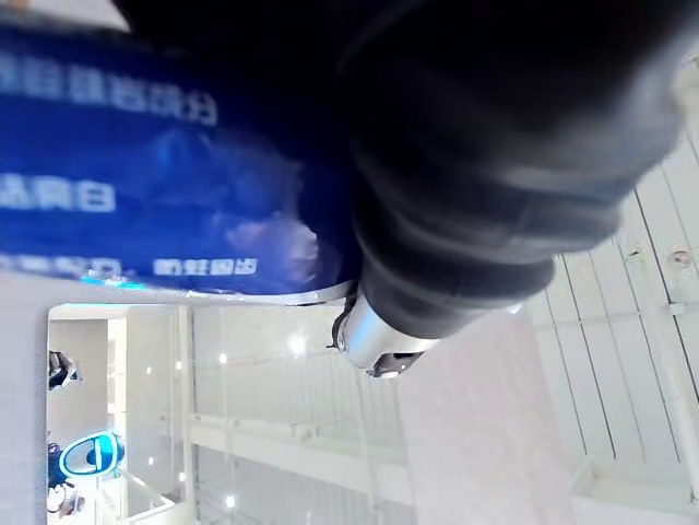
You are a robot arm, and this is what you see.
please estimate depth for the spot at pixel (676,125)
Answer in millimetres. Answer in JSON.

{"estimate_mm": 62}

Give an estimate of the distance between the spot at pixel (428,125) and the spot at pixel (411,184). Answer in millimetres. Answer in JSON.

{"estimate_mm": 12}

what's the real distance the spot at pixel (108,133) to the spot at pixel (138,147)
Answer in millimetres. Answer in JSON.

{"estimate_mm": 6}

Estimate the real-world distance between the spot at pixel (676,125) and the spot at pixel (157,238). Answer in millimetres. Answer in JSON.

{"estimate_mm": 110}

